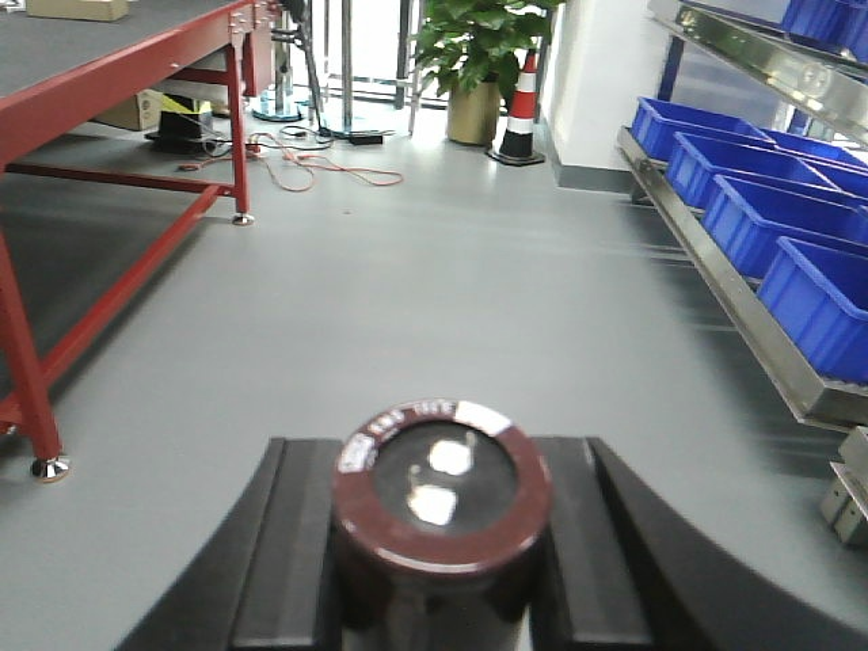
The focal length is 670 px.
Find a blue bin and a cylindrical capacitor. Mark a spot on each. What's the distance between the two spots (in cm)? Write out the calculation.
Blue bin: pixel (815, 285), depth ~ 144.8 cm
Cylindrical capacitor: pixel (441, 484), depth ~ 9.5 cm
Offset across the image ~ 81.8 cm
Depth offset = 144.8 - 9.5 = 135.3 cm
Straight-line distance = sqrt(offset across the image**2 + depth offset**2) = sqrt(81.8**2 + 135.3**2) = 158.1 cm
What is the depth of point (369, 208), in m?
2.772
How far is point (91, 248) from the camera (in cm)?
228.3
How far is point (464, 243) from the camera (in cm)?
257.7
